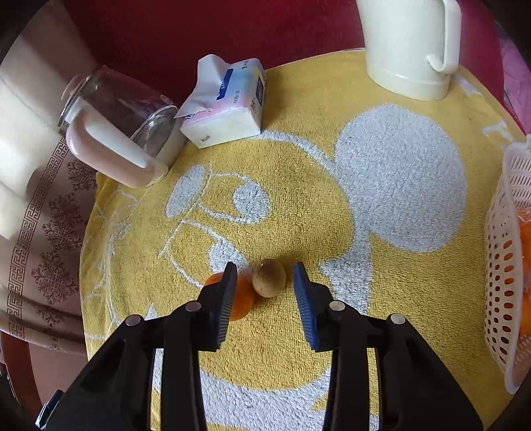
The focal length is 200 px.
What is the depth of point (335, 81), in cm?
21.3
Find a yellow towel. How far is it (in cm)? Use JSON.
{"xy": [360, 181], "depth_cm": 15.4}
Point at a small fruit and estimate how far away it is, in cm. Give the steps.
Pixel: (269, 274)
Endpoints: (252, 278), (285, 278)
Size in pixels = 285 − 252 = 33 px
Actual size ≈ 2.3 cm
Depth = focal length × actual size ÷ size in pixels = 200 × 2.3 ÷ 33 = 13.9 cm
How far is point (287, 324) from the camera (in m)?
0.138
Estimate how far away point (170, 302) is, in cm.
18.4
